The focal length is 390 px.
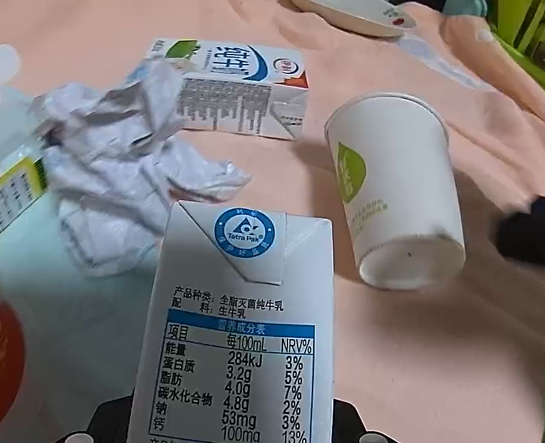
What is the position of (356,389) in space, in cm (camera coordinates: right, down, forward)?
(3.8, 7.1, 15.3)

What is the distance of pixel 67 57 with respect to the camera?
0.283 metres

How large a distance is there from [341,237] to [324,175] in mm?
48

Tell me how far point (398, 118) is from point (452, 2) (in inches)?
19.12

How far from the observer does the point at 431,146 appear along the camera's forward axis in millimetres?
179

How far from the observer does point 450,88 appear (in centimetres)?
37.9

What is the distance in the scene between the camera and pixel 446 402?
0.155 meters

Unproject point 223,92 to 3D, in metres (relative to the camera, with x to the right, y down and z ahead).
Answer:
(-0.028, -0.078, 0.223)

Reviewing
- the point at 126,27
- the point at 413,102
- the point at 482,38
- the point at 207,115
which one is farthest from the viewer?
the point at 482,38

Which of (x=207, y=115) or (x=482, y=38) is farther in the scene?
(x=482, y=38)

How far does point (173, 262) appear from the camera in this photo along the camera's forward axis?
8.5 centimetres

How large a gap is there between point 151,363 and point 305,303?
3.5 cm

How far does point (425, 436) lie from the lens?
14.3cm

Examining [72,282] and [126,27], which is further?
[126,27]

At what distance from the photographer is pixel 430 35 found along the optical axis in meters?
0.479

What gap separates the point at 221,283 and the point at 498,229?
0.321 feet

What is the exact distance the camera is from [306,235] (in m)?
0.093

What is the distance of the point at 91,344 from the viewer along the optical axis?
5.68 inches

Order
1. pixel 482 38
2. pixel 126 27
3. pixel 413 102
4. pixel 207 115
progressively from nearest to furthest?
1. pixel 413 102
2. pixel 207 115
3. pixel 126 27
4. pixel 482 38

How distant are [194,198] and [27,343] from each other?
4.32 inches

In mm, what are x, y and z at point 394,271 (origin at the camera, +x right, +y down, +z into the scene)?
(59, 23, 181)

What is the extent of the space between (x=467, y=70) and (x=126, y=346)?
514mm

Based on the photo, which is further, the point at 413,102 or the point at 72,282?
the point at 413,102
